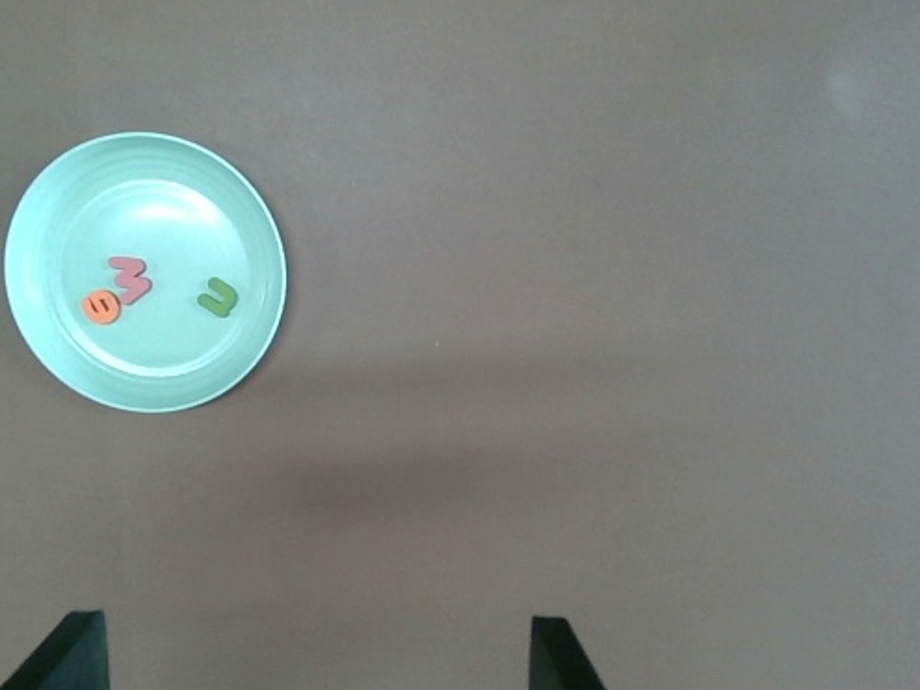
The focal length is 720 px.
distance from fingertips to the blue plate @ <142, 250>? 424 millimeters
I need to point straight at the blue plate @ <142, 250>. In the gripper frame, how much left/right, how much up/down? left by 155 millimeters, up by 104 millimeters
